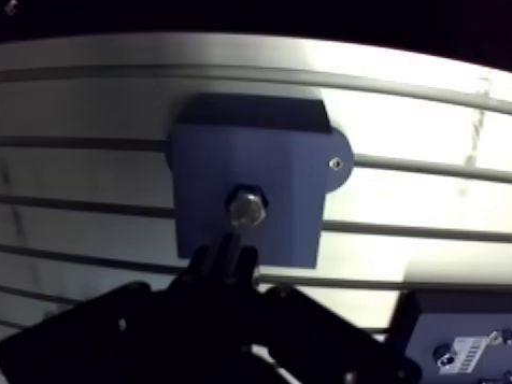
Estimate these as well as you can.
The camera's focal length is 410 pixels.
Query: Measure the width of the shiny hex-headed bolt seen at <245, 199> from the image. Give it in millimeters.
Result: approx. 19 mm
